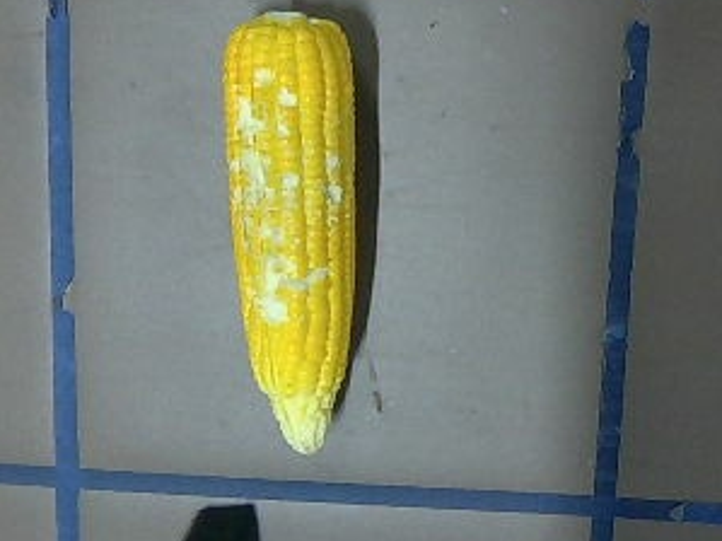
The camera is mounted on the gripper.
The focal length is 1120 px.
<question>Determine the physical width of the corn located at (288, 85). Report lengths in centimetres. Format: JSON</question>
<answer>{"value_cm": 4.6}</answer>
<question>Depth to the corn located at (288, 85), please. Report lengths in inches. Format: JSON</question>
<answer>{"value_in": 16.4}</answer>
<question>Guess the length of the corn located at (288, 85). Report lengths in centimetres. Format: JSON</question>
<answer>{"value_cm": 18.4}</answer>
